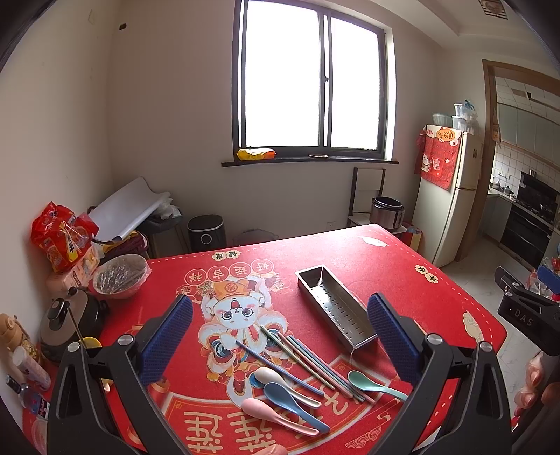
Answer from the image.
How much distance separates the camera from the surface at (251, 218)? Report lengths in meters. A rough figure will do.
1.5
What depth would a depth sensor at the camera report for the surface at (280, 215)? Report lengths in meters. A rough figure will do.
1.6
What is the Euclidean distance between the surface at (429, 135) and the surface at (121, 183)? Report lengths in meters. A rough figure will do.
2.6
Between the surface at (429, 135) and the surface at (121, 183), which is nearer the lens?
surface at (121, 183)
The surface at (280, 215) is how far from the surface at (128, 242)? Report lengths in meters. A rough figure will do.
1.1
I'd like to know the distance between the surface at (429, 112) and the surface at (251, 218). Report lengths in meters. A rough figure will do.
2.1
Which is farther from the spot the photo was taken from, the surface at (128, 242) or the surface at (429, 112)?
surface at (429, 112)
